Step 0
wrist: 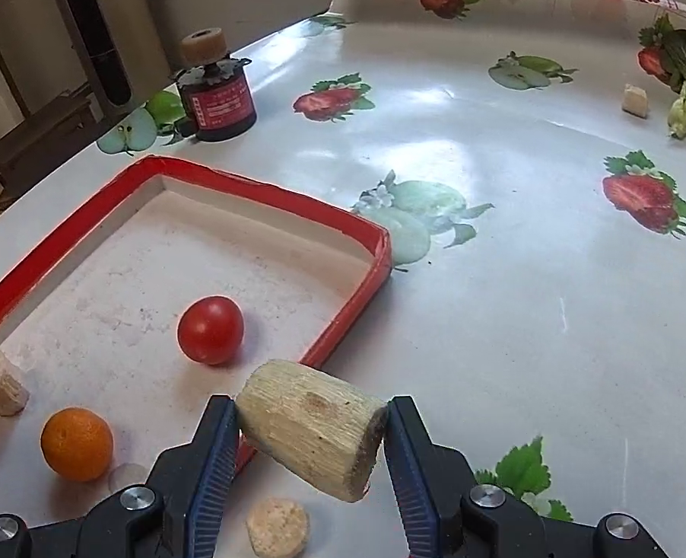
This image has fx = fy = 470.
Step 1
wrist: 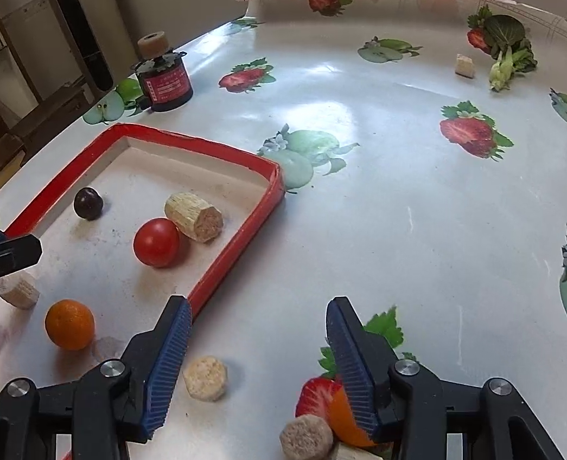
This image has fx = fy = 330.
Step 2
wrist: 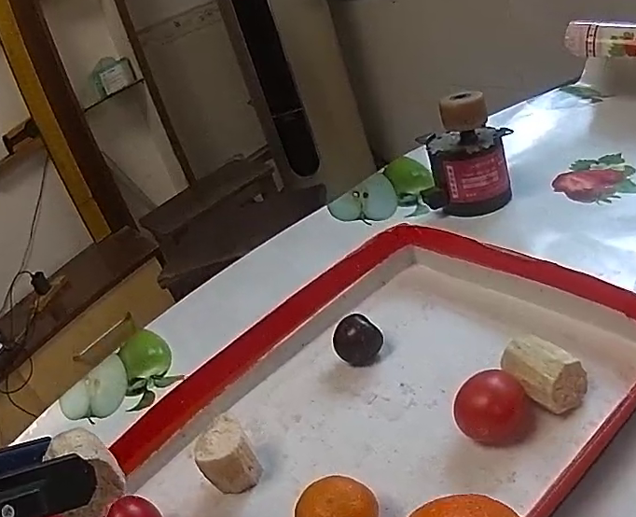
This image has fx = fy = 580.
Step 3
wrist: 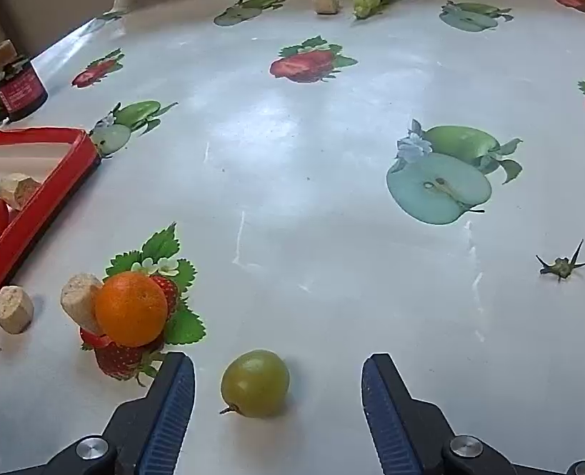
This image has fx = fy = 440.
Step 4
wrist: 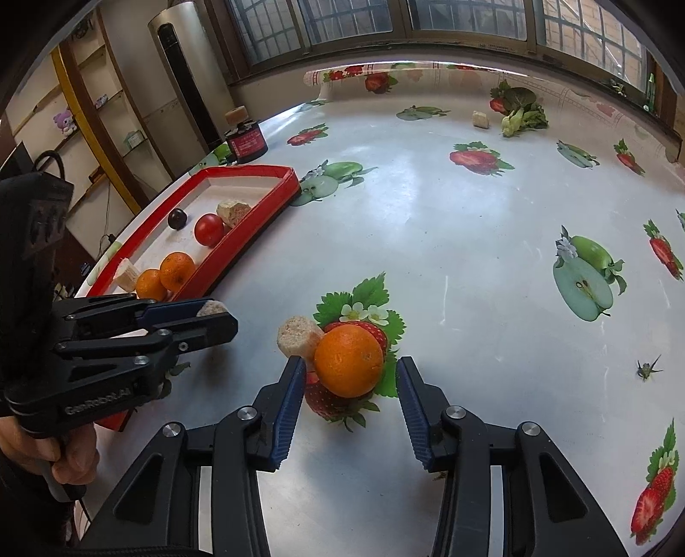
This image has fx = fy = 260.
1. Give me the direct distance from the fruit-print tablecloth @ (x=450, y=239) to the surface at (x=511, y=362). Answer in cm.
9.9
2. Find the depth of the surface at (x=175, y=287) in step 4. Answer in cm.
19.5
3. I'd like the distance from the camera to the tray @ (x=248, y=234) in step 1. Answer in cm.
20.8
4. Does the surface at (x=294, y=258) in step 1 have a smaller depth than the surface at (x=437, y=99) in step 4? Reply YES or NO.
YES
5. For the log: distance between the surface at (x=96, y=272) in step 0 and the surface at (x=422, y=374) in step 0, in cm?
21.5
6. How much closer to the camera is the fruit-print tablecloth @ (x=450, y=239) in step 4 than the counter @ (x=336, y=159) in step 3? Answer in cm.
8.5
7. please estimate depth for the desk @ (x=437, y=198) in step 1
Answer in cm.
22.9
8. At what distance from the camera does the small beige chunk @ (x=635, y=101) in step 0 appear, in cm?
32.6
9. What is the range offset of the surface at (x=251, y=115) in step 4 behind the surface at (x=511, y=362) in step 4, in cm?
146.5
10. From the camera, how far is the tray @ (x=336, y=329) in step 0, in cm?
19.9
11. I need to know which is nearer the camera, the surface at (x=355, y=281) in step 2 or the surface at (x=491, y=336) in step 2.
surface at (x=491, y=336) in step 2
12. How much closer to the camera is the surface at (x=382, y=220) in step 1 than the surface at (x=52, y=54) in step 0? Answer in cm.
138.6
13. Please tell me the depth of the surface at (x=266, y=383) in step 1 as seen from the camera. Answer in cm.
16.8
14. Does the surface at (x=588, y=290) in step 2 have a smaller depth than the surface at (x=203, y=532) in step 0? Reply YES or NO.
NO
